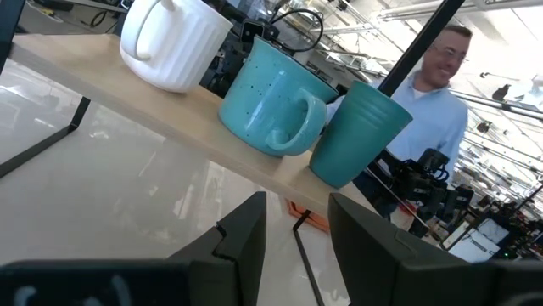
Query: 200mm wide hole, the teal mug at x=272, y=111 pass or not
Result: yep
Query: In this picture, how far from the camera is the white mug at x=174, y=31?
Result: about 247mm
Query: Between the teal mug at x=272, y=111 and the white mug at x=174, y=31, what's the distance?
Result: about 117mm
